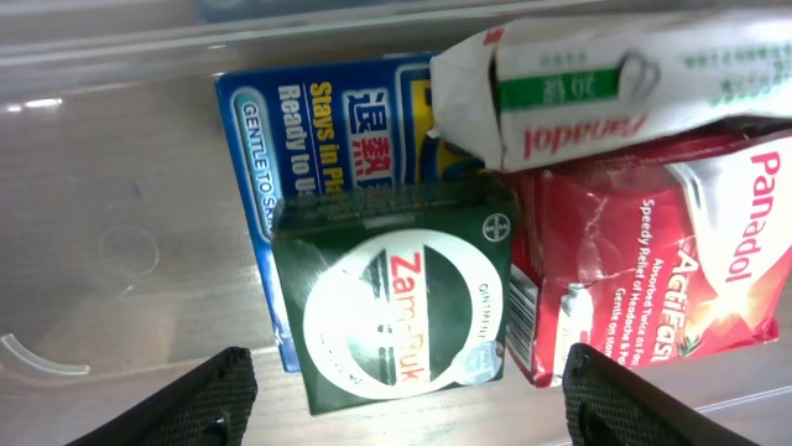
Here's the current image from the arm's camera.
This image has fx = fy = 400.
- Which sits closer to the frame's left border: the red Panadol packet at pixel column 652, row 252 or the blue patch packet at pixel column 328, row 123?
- the blue patch packet
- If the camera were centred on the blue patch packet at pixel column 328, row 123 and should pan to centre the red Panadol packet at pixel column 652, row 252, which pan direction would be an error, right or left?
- left
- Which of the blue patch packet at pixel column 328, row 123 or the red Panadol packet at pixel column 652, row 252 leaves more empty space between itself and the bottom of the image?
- the blue patch packet
